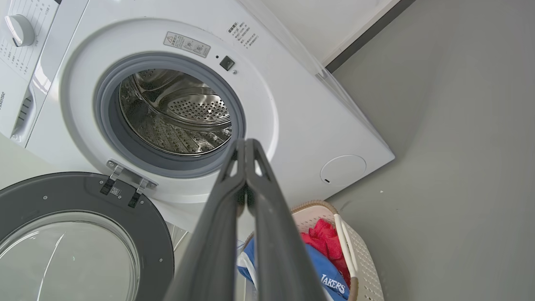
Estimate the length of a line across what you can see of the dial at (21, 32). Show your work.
Actual span: about 5.3 cm
Edges: (15, 15), (27, 45)
Span in the image = sqrt((27 - 15)^2 + (45 - 15)^2) = 32 px
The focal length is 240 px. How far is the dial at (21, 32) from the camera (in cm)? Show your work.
Distance = focal length * actual span / span in the image = 240 * 5.3 / 32 = 39.8 cm
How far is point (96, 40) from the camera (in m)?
0.429
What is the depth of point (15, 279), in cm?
42.7
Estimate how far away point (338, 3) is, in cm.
89.9
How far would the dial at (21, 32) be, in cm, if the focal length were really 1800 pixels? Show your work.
Distance = focal length * actual span / span in the image = 1800 * 5.3 / 32 = 298.1 cm
